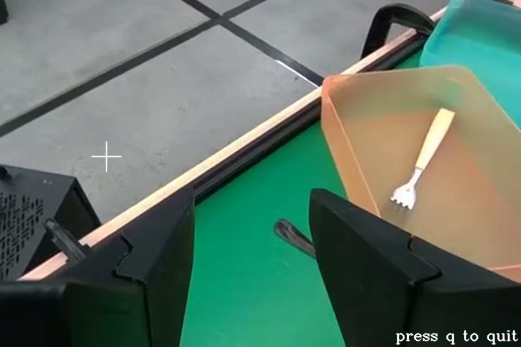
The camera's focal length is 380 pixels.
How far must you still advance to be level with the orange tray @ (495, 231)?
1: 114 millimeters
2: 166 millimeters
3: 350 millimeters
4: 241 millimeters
4
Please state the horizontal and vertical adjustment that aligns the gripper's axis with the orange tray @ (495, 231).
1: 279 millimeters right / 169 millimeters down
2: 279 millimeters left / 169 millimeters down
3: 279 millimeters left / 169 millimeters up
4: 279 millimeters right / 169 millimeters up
1
